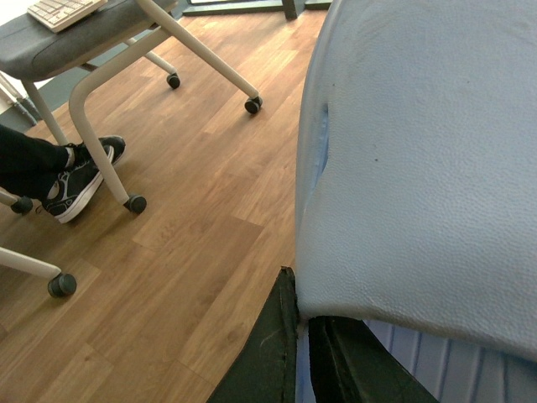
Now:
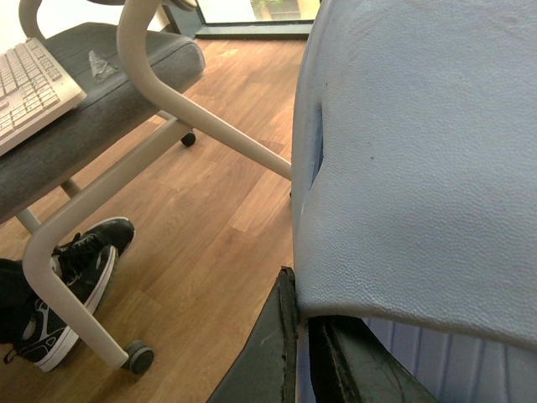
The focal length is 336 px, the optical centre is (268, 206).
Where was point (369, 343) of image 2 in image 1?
on the gripper
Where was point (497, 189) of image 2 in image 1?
moved
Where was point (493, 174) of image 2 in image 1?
moved
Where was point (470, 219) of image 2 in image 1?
moved
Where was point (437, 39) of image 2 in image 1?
moved
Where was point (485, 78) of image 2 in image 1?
moved
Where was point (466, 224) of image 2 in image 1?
moved
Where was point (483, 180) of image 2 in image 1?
moved
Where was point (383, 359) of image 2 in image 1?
on the gripper
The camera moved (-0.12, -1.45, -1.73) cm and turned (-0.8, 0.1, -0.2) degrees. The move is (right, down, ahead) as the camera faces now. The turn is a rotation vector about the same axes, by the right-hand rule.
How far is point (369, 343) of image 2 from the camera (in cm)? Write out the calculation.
Match in image 1: it moves with the camera, so can't triangulate
Depth ~ 6.6 cm
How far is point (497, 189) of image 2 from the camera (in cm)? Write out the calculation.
Match in image 1: it moved, so can't triangulate
Depth ~ 5.6 cm
